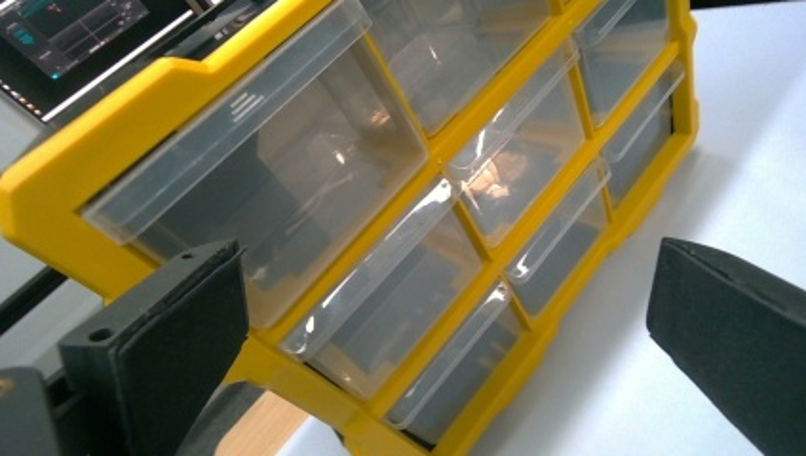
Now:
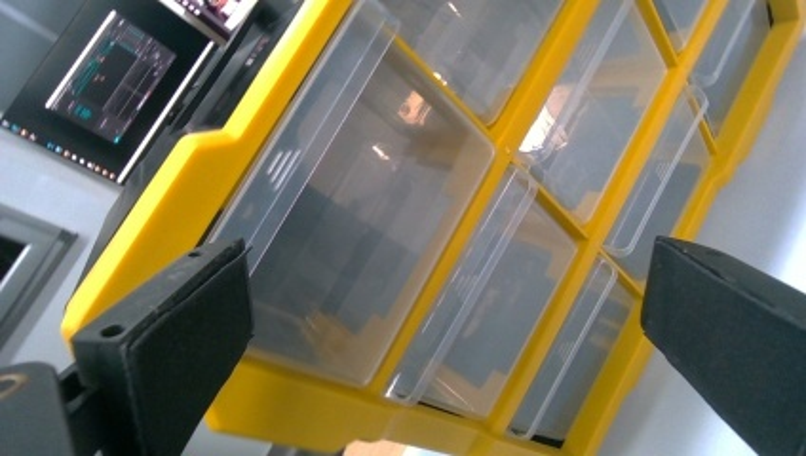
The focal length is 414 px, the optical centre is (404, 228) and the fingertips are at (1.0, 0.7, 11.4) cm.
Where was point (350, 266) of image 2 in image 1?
[276, 233]
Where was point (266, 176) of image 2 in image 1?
[229, 108]
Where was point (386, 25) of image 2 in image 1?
[360, 22]
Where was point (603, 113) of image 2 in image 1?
[529, 162]
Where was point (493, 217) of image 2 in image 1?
[414, 214]
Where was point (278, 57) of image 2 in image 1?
[265, 17]
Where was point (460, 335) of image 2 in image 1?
[359, 320]
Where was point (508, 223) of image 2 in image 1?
[425, 222]
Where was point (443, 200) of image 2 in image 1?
[374, 189]
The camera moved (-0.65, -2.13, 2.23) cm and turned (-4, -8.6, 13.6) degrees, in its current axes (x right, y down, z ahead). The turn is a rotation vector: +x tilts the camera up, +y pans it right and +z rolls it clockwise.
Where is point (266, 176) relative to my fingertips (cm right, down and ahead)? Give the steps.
Same point in image 1: (229, 108)
Lens distortion: small
With the camera's turn undone = (229, 108) rotated by (4, 8.6, -13.6) degrees = (270, 120)
Shift in y = 120 - 176 = -56 px
Pixels from centre = 120 - 228 = -108 px
Depth = (focal length * move down - pixels from centre * move ahead) / shift = (414 * (-2.13) - (-108) * 2.23) / (-56) = (-881.82 - (-240.84)) / (-56) = -640.98 / (-56) = 11.4 cm
Right of the camera = (x - centre x) * depth / focal length = (266 - 404) * 11.4 / 414 = -3.8 cm
Down from the camera = (y - centre y) * depth / focal length = (176 - 228) * 11.4 / 414 = -1.4 cm
Offset = (right, down, depth) - fingertips = (-3.8, -1.4, 11.4) - (1.0, 0.7, 11.4) = (-4.8, -2.1, 0.0) cm
Is that point where the fingertips would close? no
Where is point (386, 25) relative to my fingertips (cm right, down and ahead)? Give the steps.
Same point in image 1: (360, 22)
Lens distortion: small
With the camera's turn undone = (360, 22) rotated by (4, 8.6, -13.6) degrees = (370, -3)
Shift in y = -3 - 25 = -28 px
Pixels from centre = -3 - 228 = -231 px
Depth = (focal length * move down - pixels from centre * move ahead) / shift = (414 * (-2.13) - (-231) * 2.23) / (-28) = (-881.82 - (-515.13)) / (-28) = -366.69 / (-28) = 13.1 cm
Right of the camera = (x - centre x) * depth / focal length = (386 - 404) * 13.1 / 414 = -0.6 cm
Down from the camera = (y - centre y) * depth / focal length = (25 - 228) * 13.1 / 414 = -6.4 cm
Offset = (right, down, depth) - fingertips = (-0.6, -6.4, 13.1) - (1.0, 0.7, 11.4) = (-1.6, -7.1, 1.7) cm
Is that point where the fingertips would close? no
